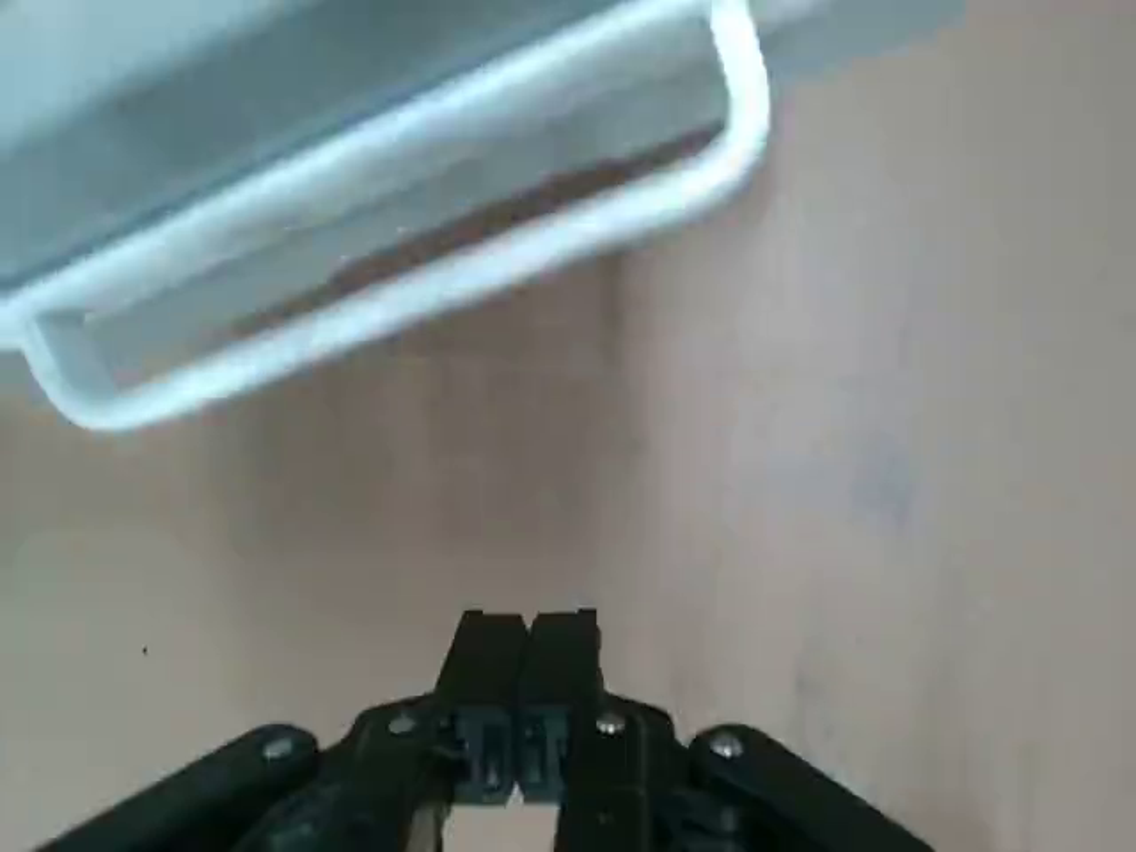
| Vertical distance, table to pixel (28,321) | 26.9 cm. |
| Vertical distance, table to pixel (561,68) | 26.7 cm. |
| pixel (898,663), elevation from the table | 0.0 cm. |
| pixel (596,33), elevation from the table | 27.0 cm. |
